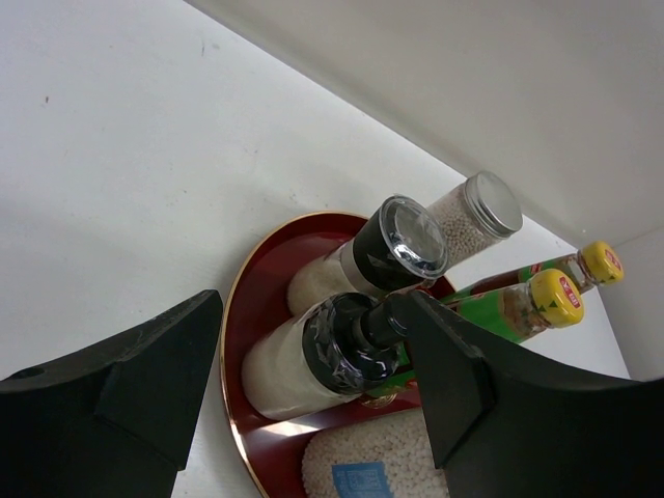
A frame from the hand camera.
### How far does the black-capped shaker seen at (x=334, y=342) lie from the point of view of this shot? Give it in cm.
22 cm

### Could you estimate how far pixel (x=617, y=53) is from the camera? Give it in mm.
502 mm

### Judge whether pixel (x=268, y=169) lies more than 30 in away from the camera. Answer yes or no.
no

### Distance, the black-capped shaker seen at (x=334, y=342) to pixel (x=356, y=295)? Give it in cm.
4 cm

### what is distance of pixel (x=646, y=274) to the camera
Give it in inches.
30 in

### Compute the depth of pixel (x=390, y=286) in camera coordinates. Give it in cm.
28 cm

